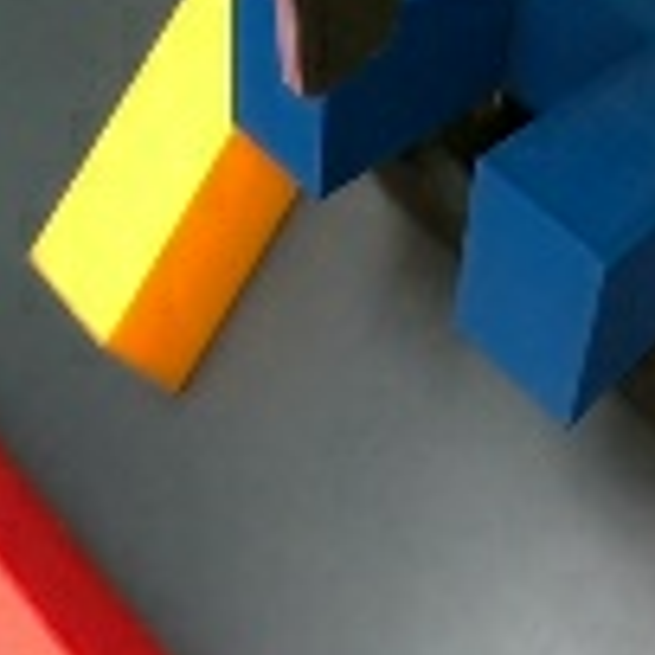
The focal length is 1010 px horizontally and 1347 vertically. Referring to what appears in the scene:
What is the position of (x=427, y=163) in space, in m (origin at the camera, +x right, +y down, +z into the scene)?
(0.024, -0.029, 0.242)

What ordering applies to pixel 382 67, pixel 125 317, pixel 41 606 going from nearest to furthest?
pixel 382 67 < pixel 41 606 < pixel 125 317

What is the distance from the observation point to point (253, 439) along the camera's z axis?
30.1cm

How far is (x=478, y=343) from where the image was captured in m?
0.200

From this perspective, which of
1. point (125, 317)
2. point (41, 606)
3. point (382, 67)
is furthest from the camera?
point (125, 317)

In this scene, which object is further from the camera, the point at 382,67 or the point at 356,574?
the point at 356,574

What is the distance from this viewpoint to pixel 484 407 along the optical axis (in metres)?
0.273

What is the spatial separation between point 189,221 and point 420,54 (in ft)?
0.282

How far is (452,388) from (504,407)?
1.6 cm

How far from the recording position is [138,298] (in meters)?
0.287

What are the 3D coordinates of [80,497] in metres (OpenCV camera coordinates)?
(-0.075, 0.040, 0.322)

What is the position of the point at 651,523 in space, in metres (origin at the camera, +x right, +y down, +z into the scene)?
(0.082, 0.037, 0.246)

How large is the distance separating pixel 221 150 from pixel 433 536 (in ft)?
0.323

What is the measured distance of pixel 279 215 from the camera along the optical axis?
1.032 ft

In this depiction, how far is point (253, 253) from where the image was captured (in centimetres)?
31.4

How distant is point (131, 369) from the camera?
1.071ft

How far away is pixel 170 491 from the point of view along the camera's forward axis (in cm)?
30.9

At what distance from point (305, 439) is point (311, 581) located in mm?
31

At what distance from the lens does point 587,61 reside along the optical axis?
9.35 inches

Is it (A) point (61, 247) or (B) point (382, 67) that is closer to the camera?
(B) point (382, 67)

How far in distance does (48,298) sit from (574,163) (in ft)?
0.696

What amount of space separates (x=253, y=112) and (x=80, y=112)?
0.148m
